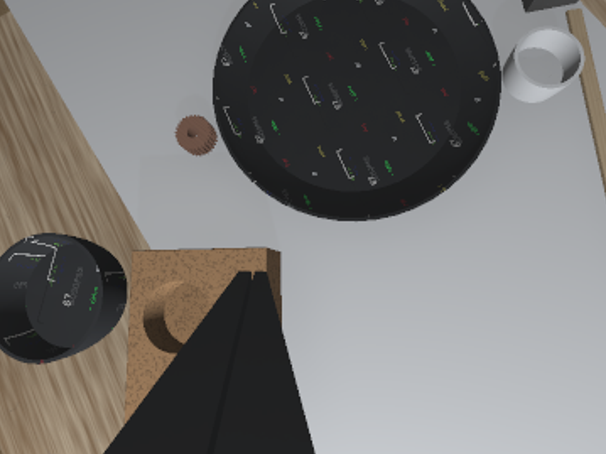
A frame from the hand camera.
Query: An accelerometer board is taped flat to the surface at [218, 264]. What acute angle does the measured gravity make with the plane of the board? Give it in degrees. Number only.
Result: 90
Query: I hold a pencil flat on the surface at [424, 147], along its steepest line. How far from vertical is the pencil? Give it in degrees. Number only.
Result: 90
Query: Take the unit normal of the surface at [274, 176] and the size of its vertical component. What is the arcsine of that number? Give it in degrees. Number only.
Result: 57
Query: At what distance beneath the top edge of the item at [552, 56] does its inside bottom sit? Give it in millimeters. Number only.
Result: 20
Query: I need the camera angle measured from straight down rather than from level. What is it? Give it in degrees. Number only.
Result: 8
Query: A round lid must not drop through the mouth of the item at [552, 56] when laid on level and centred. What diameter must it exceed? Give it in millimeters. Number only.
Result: 34
